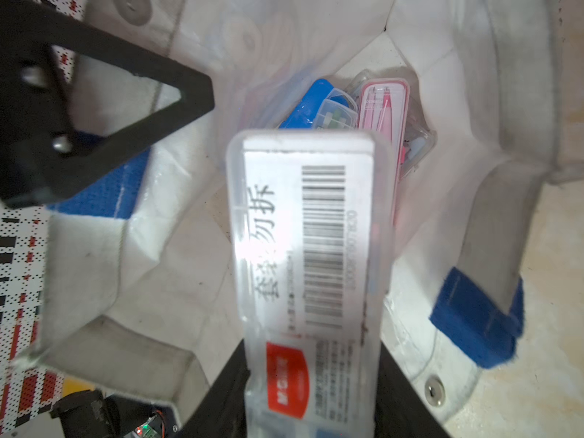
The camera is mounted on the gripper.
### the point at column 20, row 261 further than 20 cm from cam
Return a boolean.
true

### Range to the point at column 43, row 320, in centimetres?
11.4 cm

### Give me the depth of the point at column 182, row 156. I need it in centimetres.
13.8 cm

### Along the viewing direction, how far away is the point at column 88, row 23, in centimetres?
9.6 cm

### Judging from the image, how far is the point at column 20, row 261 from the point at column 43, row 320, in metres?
0.641 m

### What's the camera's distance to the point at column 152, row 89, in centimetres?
11.6 cm

